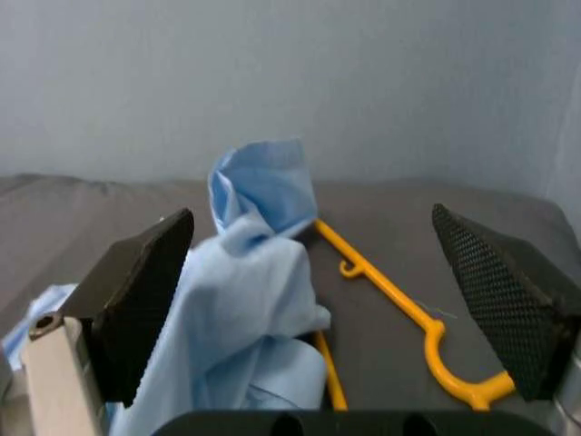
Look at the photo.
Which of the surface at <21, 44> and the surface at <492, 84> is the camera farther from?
The surface at <21, 44>
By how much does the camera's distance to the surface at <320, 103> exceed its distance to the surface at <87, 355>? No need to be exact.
Approx. 41 cm
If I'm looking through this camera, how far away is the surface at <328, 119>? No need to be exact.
Approx. 48 cm
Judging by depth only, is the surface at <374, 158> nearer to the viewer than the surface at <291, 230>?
No
